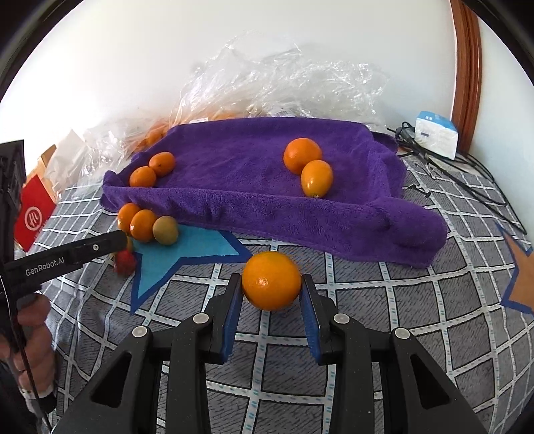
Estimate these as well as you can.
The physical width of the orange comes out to 33 millimetres.
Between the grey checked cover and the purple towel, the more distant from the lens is the purple towel.
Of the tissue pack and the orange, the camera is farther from the tissue pack.
